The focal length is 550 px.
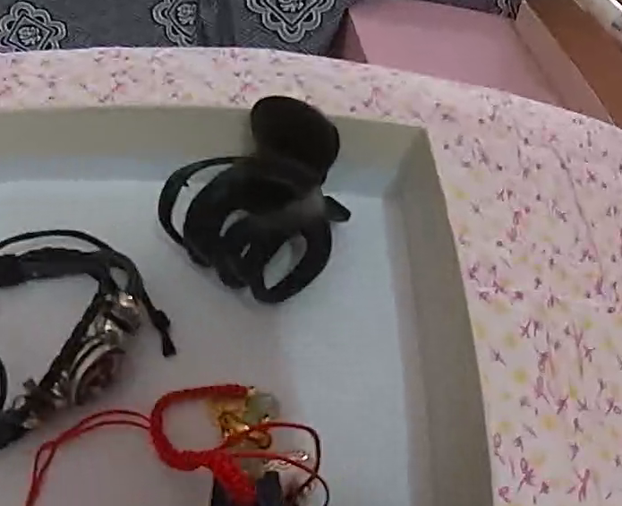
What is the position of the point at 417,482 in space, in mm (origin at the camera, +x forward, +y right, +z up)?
(131, 29, -57)

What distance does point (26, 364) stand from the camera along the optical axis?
13.8 centimetres

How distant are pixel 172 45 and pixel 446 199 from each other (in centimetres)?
46.5

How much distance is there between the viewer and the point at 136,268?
149mm

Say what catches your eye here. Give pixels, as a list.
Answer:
- leather bracelet (36, 338)
- red string bracelet (215, 428)

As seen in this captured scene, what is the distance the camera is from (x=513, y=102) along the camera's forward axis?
25.2cm

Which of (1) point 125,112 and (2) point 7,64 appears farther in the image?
(2) point 7,64

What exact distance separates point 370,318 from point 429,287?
0.067 feet

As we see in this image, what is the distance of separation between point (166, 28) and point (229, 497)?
1.714 feet

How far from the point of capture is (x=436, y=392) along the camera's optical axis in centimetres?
13.7

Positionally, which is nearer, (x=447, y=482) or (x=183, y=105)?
(x=447, y=482)

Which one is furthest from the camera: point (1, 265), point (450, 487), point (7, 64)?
point (7, 64)

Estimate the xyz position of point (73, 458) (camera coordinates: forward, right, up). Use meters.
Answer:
(0.124, -0.060, -0.051)

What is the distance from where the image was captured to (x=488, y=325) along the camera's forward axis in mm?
169

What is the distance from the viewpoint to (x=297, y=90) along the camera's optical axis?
0.766 ft

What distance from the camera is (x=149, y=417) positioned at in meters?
0.13

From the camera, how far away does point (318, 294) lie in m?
0.17
